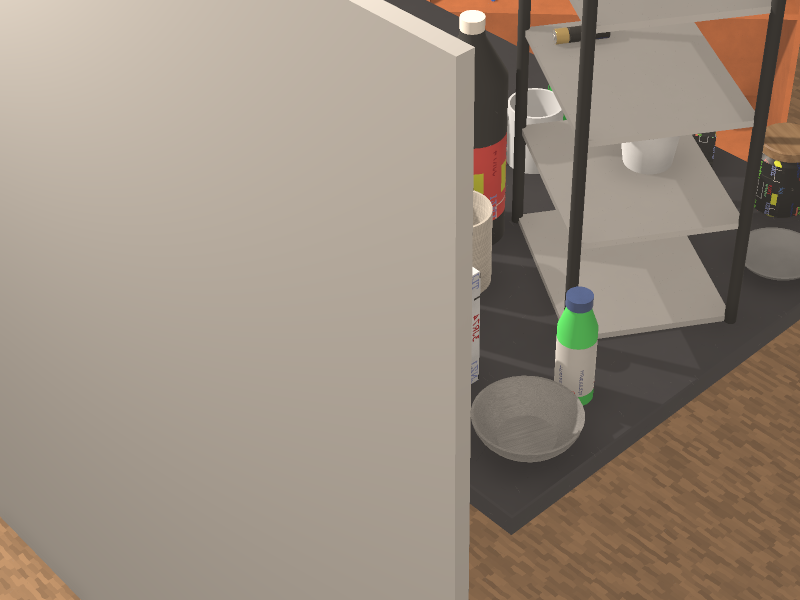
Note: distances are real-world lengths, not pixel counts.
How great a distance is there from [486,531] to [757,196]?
0.975 meters

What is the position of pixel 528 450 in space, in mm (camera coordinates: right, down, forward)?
(140, 164, 1663)

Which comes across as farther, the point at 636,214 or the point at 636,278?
the point at 636,278

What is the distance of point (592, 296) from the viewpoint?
164.3 cm

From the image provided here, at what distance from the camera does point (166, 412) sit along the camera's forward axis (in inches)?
76.17

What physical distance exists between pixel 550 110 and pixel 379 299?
75.3 cm

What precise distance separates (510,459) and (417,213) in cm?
43.0

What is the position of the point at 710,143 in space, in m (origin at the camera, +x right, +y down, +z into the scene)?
(0.412, -0.208, 2.025)

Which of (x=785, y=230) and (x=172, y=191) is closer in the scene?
(x=172, y=191)

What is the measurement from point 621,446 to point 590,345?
122 mm

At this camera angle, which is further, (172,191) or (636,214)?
(636,214)

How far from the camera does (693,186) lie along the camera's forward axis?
1792 millimetres

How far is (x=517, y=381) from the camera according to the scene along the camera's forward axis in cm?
170.5

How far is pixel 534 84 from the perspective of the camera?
2248 millimetres

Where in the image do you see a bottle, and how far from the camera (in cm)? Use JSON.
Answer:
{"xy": [577, 344], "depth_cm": 166.0}

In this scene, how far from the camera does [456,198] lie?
1.246 metres

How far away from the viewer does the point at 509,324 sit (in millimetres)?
1832

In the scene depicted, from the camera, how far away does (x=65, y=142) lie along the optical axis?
178.9 cm
